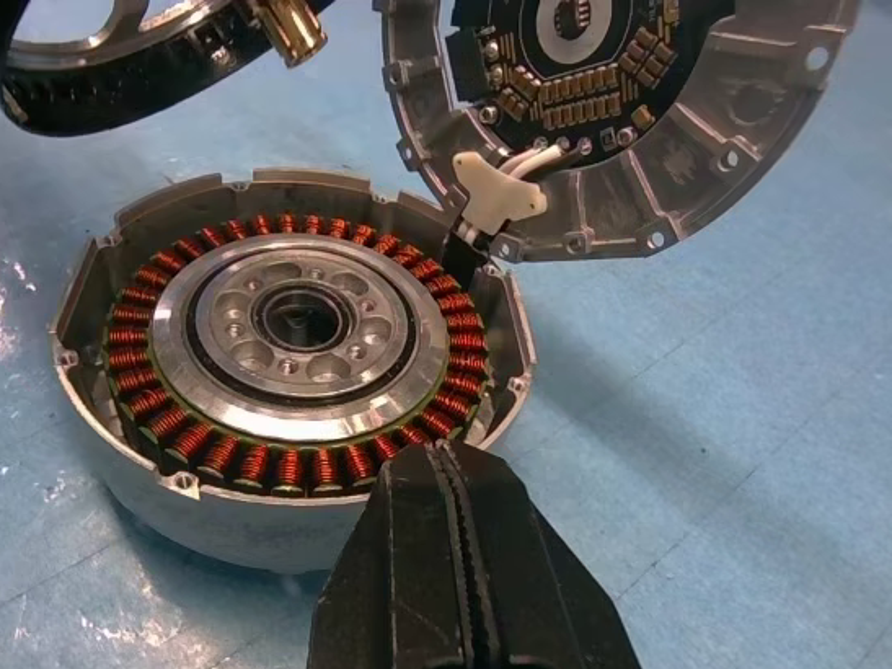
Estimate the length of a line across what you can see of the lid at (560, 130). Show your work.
Physical size ≈ 8.2 cm
Edges: (401, 130), (796, 130)
Apparent size = 796 - 401 = 395 px
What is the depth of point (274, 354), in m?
0.132
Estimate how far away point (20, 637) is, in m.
0.120
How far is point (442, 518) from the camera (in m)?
0.076
